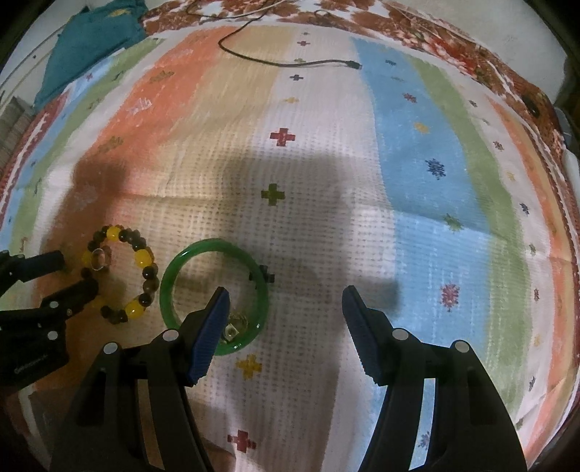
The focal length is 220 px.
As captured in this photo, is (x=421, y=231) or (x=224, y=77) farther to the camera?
(x=224, y=77)

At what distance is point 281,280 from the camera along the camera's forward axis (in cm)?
13.4

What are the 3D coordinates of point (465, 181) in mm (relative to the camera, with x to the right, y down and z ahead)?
(178, -56, 168)

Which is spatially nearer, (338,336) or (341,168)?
(338,336)

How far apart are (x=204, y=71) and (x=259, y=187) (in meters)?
0.207

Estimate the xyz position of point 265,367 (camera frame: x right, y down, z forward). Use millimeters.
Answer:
(-14, 77, 116)

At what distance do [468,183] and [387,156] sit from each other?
0.099 m

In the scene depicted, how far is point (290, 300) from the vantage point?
130 mm

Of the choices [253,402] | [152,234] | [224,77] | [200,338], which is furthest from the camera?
[224,77]

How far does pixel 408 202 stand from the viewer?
0.501 feet

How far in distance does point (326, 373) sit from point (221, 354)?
2.52 inches

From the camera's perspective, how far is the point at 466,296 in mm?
131

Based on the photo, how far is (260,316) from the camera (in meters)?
0.125

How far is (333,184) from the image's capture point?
6.04 inches

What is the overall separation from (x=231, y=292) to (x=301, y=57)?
11.64 inches

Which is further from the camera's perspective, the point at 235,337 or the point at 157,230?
the point at 157,230

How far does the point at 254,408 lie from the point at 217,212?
13.1cm

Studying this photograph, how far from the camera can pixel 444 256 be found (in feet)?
0.455

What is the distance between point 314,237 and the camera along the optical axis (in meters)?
0.142

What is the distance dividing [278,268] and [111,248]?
0.135m

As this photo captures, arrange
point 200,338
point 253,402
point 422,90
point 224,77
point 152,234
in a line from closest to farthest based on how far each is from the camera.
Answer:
point 200,338
point 253,402
point 152,234
point 224,77
point 422,90

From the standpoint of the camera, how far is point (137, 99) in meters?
0.195

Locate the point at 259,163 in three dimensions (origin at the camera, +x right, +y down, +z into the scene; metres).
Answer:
(-0.023, -0.056, 0.160)
